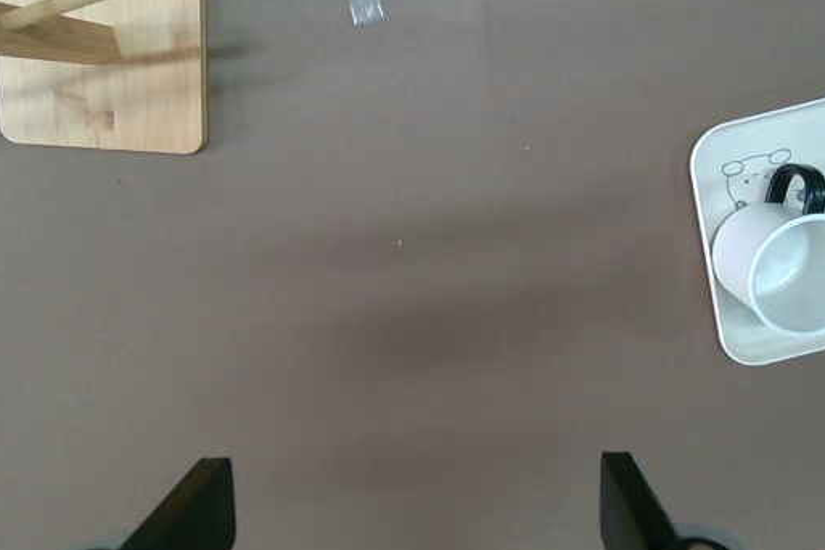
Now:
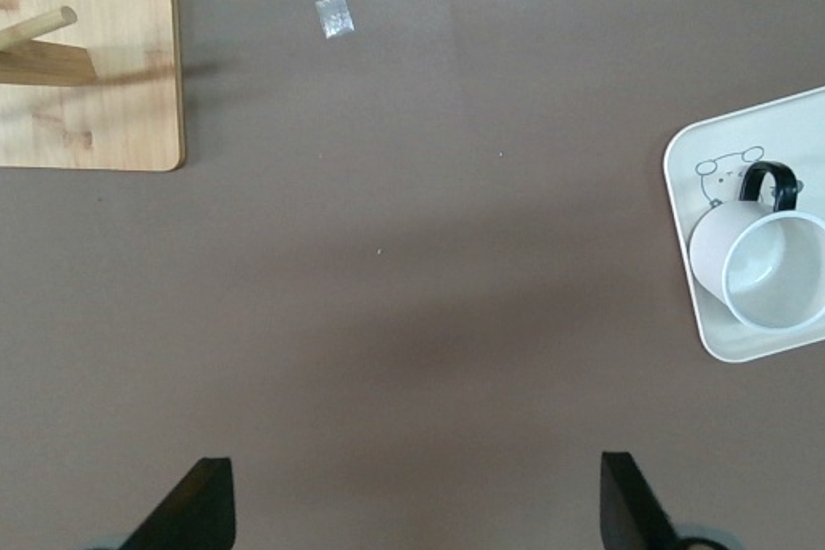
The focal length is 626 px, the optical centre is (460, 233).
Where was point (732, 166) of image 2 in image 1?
[758, 168]
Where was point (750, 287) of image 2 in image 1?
[773, 289]
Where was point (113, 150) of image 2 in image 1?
[135, 131]
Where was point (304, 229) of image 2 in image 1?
[325, 217]
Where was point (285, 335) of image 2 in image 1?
[301, 323]
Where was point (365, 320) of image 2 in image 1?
[383, 311]
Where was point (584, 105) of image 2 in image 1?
[613, 101]
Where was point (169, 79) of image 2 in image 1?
[194, 61]
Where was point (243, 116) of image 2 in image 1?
[268, 101]
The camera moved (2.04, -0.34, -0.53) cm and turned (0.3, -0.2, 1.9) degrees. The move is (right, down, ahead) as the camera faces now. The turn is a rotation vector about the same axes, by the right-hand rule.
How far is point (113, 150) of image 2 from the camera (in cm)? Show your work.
Same point in image 1: (135, 131)
Lens distortion: small
Without the rotation = (135, 131) rotated by (-0.3, 0.2, -1.9) degrees = (135, 145)
Shift in x = 135 - 113 = 22 px
Pixels from centre = 135 - 460 = -325 px
Depth = (focal length · move right - pixels from centre · move ahead) / shift = (626 · 2.04 - (-325) · (-0.53)) / 22 = (1277.04 - 172.25) / 22 = 1104.79 / 22 = 50.2 cm
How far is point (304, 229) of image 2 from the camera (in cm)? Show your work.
Same point in image 1: (325, 217)
Lens distortion: small
Without the rotation = (325, 217) rotated by (-0.3, 0.2, -1.9) degrees = (327, 225)
Shift in x = 327 - 304 = 23 px
Pixels from centre = 327 - 460 = -133 px
Depth = (focal length · move right - pixels from centre · move ahead) / shift = (626 · 2.04 - (-133) · (-0.53)) / 23 = (1277.04 - 70.49) / 23 = 1206.55 / 23 = 52.5 cm
